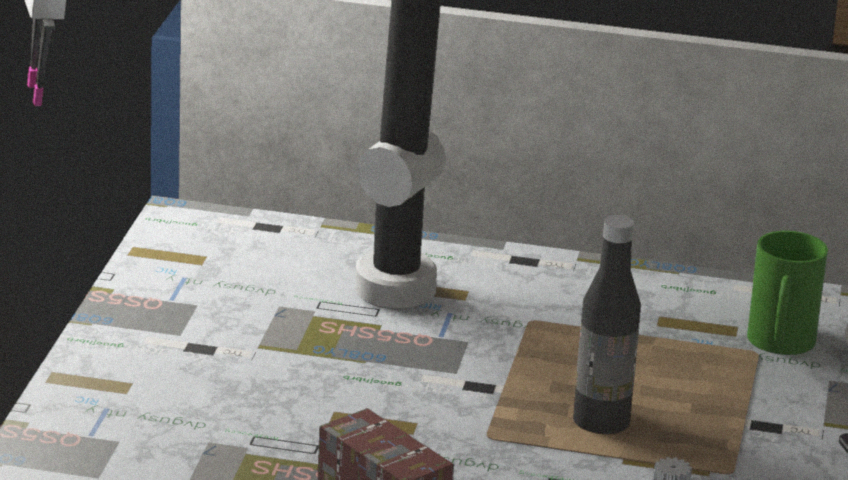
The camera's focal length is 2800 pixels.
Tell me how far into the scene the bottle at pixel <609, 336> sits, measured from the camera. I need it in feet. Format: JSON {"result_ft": 9.3}
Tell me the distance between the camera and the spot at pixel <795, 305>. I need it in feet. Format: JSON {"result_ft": 10.0}
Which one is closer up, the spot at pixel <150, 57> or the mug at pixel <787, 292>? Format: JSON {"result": "mug at pixel <787, 292>"}
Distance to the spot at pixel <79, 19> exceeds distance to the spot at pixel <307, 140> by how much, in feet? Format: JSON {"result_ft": 6.6}
